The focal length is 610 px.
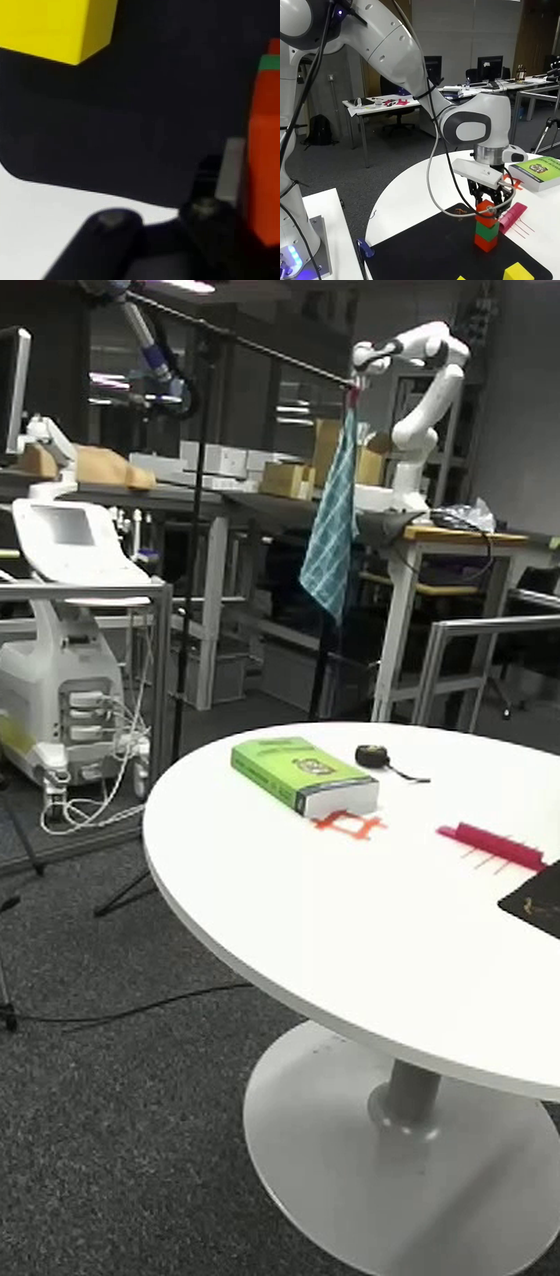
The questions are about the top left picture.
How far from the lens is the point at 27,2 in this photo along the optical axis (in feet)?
0.89

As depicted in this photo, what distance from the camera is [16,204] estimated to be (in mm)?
375

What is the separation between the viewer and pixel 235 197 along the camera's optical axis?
134 mm

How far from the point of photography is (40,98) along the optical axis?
0.34 m

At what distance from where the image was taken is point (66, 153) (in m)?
0.35

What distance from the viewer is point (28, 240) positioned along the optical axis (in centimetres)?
38.2

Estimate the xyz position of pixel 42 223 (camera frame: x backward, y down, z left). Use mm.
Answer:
(-376, 49, 56)

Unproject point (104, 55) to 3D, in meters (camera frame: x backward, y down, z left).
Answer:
(-0.326, -0.045, 0.018)

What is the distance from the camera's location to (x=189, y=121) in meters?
0.33

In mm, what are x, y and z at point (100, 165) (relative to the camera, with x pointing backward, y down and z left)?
(-351, 14, 21)

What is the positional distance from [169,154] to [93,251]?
22.3cm

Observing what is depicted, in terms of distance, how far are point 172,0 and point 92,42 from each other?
4.8 cm

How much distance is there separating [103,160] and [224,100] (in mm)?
78

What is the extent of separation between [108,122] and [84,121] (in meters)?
0.01

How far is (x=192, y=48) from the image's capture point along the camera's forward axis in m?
0.31

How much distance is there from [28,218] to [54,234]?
0.02 m

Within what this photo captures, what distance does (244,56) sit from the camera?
30.8 cm
